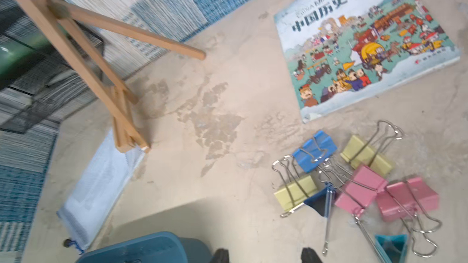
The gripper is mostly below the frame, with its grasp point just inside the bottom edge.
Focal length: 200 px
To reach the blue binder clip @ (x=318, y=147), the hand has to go right.
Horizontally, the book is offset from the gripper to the right.
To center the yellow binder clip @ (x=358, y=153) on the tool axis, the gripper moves 11.0 centimeters right and 2.6 centimeters down.
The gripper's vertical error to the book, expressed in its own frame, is 8.9 centimeters up.
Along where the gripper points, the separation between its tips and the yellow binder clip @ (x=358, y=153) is 14.9 centimeters.
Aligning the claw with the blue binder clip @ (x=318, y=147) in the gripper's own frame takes 6.7 centimeters right and 2.7 centimeters down.
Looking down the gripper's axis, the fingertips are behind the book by 27.0 centimeters.
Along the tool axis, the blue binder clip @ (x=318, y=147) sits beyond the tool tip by 16.6 centimeters.
